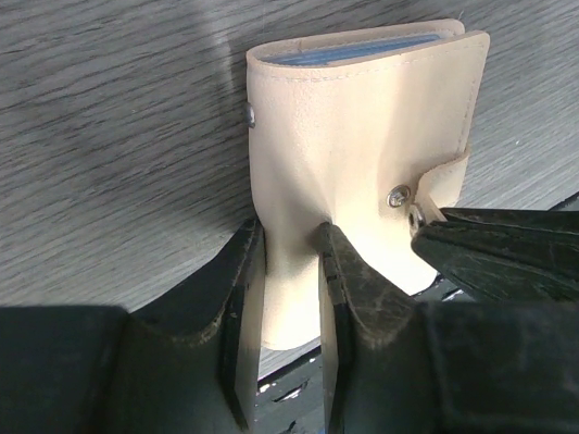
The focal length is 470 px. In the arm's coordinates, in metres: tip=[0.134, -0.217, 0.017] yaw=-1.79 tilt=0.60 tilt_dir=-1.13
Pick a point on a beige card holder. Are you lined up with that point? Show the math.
Beige card holder: at (359, 134)
Going straight down, the gripper lands at: (286, 232)
Error right in the image ≈ 0.015 m
Error up in the image ≈ 0.036 m
Image right, in the arm's axes = (cos(yaw), sin(yaw)) = (cos(-1.79), sin(-1.79)) = (-0.217, -0.976)
Image up, in the arm's axes = (-sin(yaw), cos(yaw)) = (0.976, -0.217)
Move = error right × image right + error up × image up = 0.015 × (-0.217, -0.976) + 0.036 × (0.976, -0.217) = (0.032, -0.022) m
Goal = tip + move = (0.134, -0.217) + (0.032, -0.022) = (0.166, -0.239) m
Length of the move = √(0.032² + (-0.022)²) = 0.039 m
Lined up (within 0.02 m)? 0.039 ≥ 0.02, so no
